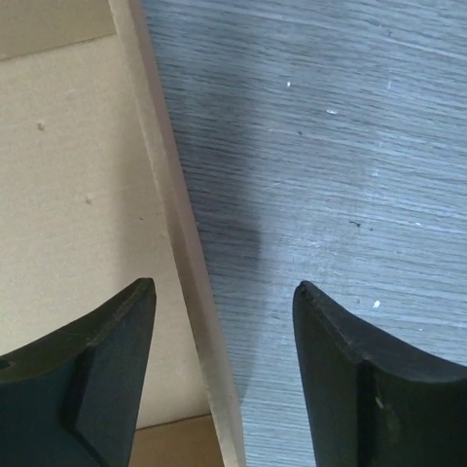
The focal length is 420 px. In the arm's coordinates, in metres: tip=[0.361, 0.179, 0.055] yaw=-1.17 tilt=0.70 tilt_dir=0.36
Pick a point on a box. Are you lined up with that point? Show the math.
Box: pixel (6, 206)
Where the gripper would land if lowered vertically: (219, 262)
Gap right in the image ≈ -0.092 m
Gap up in the image ≈ 0.026 m
Image right, in the arm's axes = (cos(yaw), sin(yaw)) = (cos(-1.17), sin(-1.17)) = (0.390, -0.921)
Image up, in the arm's axes = (-sin(yaw), cos(yaw)) = (0.921, 0.390)
Move = gap right × image right + gap up × image up = -0.092 × (0.390, -0.921) + 0.026 × (0.921, 0.390) = (-0.012, 0.095) m
New position = tip + move = (0.361, 0.179) + (-0.012, 0.095) = (0.349, 0.274) m
Distance to move = √((-0.012)² + 0.095²) = 0.096 m
Lined up (within 0.02 m)? 0.096 ≥ 0.02, so no
